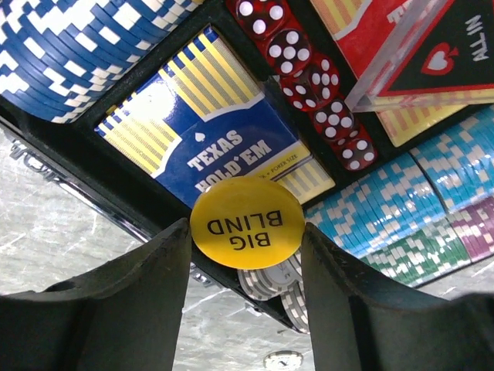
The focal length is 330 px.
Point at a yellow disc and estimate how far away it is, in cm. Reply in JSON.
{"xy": [246, 216], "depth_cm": 14.0}
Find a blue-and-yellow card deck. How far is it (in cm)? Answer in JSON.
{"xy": [199, 127], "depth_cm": 14.0}
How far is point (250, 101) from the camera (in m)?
0.134
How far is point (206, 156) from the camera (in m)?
0.149
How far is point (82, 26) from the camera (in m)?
0.097
